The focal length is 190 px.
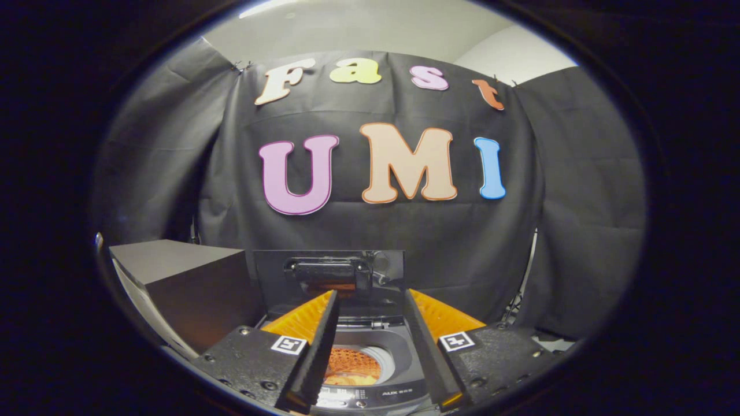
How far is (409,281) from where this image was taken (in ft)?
2.04

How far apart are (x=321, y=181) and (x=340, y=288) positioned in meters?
0.37

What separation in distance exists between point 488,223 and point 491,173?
22.4 centimetres

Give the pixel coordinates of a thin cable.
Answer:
[524,283]

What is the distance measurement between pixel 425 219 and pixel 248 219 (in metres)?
0.62

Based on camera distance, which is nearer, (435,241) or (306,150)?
(306,150)

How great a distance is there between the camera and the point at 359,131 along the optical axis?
55.7cm

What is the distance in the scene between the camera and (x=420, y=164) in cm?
57.4

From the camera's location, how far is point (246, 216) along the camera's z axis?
0.57m

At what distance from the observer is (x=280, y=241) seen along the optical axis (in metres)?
0.59

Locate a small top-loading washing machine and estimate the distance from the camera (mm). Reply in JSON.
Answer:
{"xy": [399, 346], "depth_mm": 292}

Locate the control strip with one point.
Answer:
[370,394]

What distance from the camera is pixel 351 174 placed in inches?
22.35

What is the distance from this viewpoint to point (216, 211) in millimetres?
537

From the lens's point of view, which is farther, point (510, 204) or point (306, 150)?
point (510, 204)

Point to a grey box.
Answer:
[173,283]

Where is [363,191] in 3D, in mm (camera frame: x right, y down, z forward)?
(-34, -84, 567)

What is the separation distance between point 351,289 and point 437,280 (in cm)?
38.0

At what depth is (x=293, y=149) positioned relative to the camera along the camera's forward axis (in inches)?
21.81

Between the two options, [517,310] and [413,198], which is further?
[517,310]

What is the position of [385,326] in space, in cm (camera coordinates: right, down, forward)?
(2.4, 28.5, 35.5)
